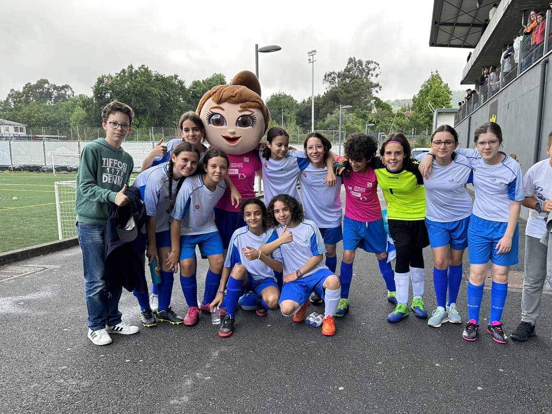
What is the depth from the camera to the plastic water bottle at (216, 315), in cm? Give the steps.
Edge pixels: (216, 307), (214, 325)
Physical size across the line of sight ≈ 17.1 cm
Apparent size = √((216 − 214)² + (325 − 307)²) = 18 px
Focal length ≈ 440 px
Depth = focal length × physical size ÷ apparent size = 440 × 17.1 ÷ 18 = 418.0 cm
